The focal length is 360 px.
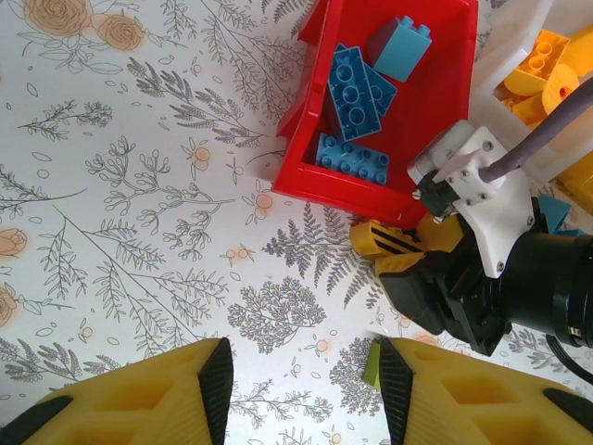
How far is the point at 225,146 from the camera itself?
276mm

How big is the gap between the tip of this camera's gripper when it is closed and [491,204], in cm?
14.4

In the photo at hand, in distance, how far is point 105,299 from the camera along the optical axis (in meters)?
0.236

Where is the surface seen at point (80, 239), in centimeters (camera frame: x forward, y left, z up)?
(23.5, 14.4, -1.1)

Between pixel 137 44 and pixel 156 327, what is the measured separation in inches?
8.02

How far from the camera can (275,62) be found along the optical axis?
0.298 meters

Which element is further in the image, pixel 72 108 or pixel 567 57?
pixel 567 57

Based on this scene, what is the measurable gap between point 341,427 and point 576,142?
12.92 inches

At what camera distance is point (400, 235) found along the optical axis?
29.3 cm

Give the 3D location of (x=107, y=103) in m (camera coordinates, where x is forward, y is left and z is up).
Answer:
(0.251, 0.134, 0.084)

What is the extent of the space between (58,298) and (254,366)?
138 millimetres

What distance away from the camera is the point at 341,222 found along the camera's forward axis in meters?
0.302

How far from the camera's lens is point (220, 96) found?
0.915ft

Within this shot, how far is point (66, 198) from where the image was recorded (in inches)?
9.26

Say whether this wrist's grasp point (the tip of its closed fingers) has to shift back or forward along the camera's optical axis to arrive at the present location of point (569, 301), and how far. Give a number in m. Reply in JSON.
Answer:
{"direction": "forward", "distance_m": 0.083}

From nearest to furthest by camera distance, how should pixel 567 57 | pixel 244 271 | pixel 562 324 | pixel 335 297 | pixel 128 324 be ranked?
1. pixel 562 324
2. pixel 128 324
3. pixel 244 271
4. pixel 335 297
5. pixel 567 57

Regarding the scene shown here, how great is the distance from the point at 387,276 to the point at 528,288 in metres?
0.086

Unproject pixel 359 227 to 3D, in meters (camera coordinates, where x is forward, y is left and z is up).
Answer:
(0.291, -0.048, -0.004)

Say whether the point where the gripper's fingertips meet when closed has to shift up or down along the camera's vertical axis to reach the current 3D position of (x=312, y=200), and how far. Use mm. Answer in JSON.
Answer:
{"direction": "up", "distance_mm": 51}

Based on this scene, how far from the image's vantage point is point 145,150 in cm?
25.6

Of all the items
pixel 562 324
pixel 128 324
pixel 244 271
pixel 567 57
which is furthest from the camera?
pixel 567 57

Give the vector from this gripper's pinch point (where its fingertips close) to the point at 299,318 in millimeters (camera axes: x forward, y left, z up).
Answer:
(186, 2, -40)

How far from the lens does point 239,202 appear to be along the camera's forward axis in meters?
0.274

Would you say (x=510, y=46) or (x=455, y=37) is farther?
(x=510, y=46)

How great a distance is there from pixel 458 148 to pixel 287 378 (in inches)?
7.85

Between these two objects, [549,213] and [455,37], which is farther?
[549,213]

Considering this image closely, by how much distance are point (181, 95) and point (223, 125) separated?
0.124ft
